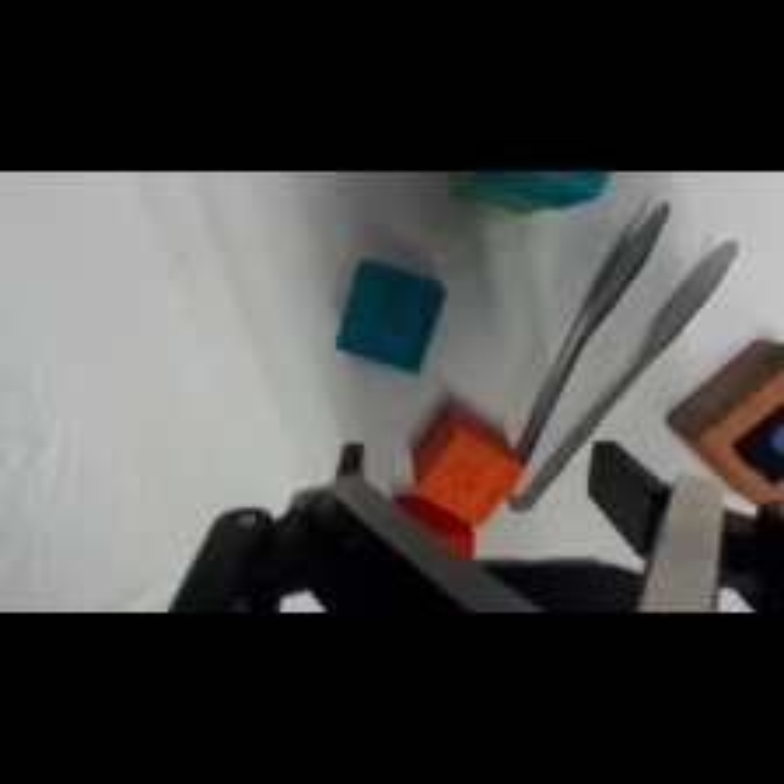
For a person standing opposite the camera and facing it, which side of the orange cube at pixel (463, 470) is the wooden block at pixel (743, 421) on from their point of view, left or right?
Left.
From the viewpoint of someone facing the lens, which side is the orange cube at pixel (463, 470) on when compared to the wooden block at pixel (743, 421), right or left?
Right.
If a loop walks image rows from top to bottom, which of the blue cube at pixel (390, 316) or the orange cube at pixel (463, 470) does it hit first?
The blue cube.
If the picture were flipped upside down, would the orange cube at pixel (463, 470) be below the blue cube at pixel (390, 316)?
No.
